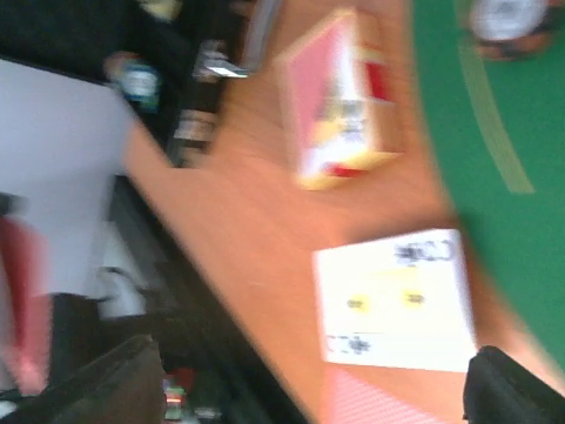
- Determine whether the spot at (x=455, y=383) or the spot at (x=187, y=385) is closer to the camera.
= spot at (x=455, y=383)
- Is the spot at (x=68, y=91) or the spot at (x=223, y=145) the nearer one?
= spot at (x=223, y=145)
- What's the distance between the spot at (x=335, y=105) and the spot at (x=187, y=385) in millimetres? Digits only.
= 308
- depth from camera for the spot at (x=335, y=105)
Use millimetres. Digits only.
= 265
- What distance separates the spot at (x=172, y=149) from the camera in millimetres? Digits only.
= 412
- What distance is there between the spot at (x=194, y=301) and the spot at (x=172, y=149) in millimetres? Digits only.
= 144
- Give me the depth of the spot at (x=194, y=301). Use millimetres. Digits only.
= 445
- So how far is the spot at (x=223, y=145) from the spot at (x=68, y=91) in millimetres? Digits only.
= 292
